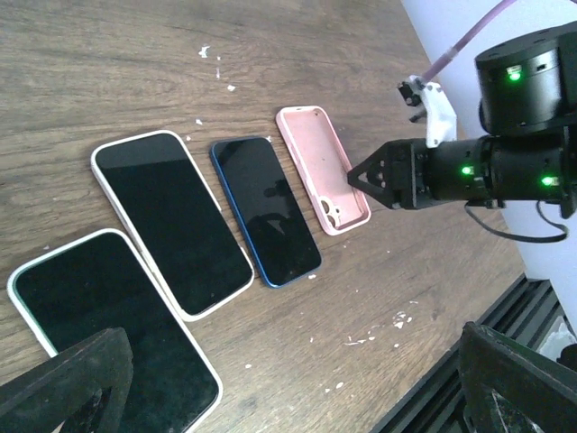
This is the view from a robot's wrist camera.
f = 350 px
- The white-rimmed phone seen at x=151, y=179 is fixed. To meet it, should the pink phone case seen at x=315, y=148 go farther from the camera or closer to the camera? Reply with one of those two words. Format: JSON
- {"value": "closer"}
- Estimate from the photo: is the blue phone seen at x=277, y=234 more than 40 cm from the gripper's fingertips in a straight line? Format: JSON
- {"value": false}
- Down or up in the picture: which way must the blue phone seen at x=277, y=234 go to end up at the pink phone case seen at x=315, y=148? Format: JSON
- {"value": "up"}
